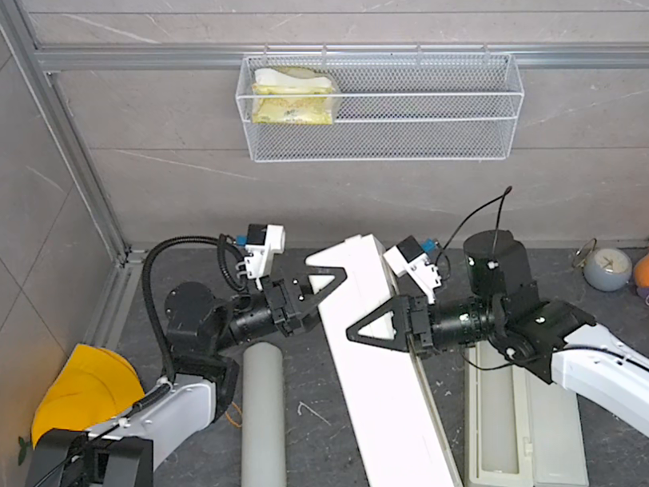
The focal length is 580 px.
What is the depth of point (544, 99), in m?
1.01
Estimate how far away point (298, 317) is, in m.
0.69
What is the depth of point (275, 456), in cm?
89.1
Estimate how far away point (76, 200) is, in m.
1.11
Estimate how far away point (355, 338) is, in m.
0.69
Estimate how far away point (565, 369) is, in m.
0.59
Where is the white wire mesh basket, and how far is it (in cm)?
(323, 108), 87.8 cm
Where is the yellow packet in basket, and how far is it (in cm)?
(304, 97), 88.3 cm
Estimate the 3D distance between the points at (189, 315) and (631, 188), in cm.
91.2
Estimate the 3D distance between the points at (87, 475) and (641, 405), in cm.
49.4
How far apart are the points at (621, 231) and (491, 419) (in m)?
0.57
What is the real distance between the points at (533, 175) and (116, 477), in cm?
93.5
